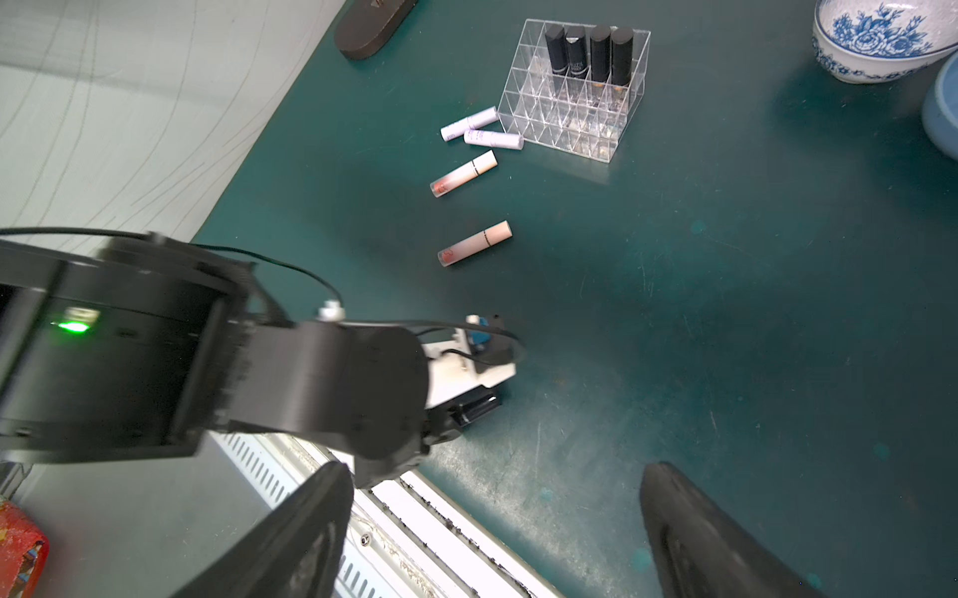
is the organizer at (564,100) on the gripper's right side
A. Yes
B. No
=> A. Yes
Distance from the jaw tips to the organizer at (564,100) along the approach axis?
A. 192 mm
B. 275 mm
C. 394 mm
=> C. 394 mm
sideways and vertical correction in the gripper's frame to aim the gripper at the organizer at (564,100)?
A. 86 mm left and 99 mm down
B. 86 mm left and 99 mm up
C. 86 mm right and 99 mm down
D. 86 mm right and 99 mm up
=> D. 86 mm right and 99 mm up
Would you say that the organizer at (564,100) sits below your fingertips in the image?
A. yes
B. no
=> B. no
